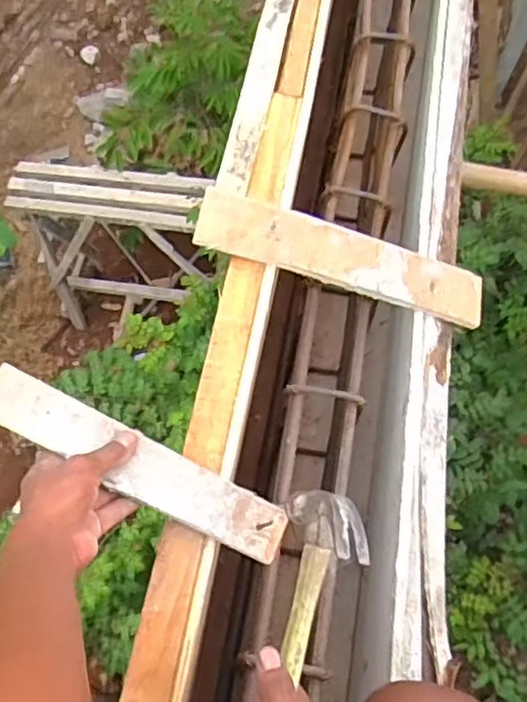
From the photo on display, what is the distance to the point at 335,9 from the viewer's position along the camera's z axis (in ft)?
4.730

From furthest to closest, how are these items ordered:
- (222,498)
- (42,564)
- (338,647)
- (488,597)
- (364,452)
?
(488,597) > (364,452) > (338,647) > (222,498) > (42,564)

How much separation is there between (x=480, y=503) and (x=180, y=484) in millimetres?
1578

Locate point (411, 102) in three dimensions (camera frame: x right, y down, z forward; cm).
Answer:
(25.8, -43.2, 117.4)

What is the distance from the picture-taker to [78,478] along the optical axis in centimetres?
51.7

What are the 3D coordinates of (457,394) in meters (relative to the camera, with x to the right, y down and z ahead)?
(0.549, 0.125, 1.875)

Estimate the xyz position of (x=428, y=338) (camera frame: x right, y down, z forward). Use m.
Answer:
(0.187, -0.014, 0.752)

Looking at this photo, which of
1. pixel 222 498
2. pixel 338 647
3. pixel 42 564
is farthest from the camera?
pixel 338 647

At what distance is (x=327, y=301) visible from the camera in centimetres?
107.1

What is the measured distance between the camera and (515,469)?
186.2cm

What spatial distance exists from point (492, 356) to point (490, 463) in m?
0.375

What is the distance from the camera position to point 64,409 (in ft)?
1.934

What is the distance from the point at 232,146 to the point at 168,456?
0.388 m

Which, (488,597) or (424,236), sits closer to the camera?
(424,236)

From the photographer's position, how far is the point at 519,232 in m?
2.020

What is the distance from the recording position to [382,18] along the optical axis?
1.326 metres

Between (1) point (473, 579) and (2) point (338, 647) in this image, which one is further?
(1) point (473, 579)

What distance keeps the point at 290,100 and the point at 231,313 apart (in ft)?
0.987

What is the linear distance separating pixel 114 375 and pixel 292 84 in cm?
170.0

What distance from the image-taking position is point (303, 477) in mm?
968

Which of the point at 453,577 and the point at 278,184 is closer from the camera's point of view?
the point at 278,184

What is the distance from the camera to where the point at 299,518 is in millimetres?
546

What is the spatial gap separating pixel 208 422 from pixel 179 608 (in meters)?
0.174
